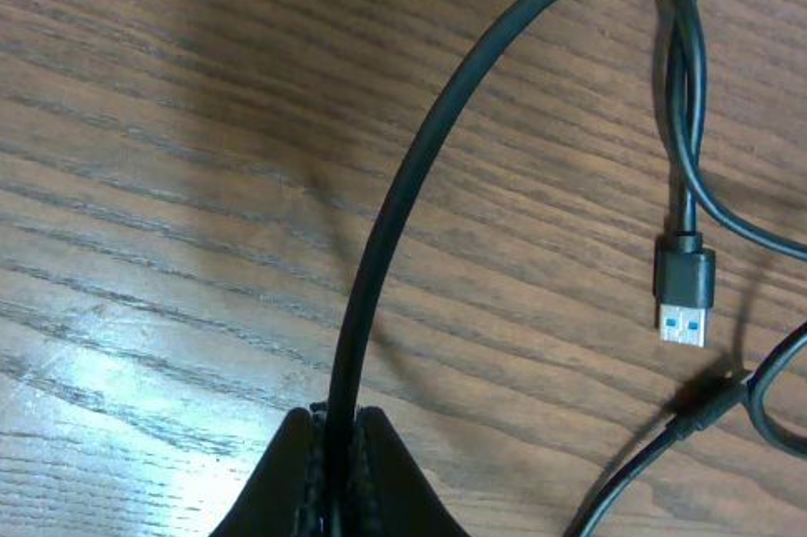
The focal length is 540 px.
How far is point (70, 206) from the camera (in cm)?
13.6
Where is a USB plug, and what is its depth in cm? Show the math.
Position in the image: (684, 288)
Edge pixels: (681, 342), (686, 234)
Apparent size = sqrt((686 - 681)**2 + (342 - 234)**2) = 108 px
Real size ~ 3.5 cm
Depth = focal length * real size / apparent size = 540 * 3.5 / 108 = 17.5 cm
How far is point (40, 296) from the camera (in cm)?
13.9
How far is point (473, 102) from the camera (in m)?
0.15
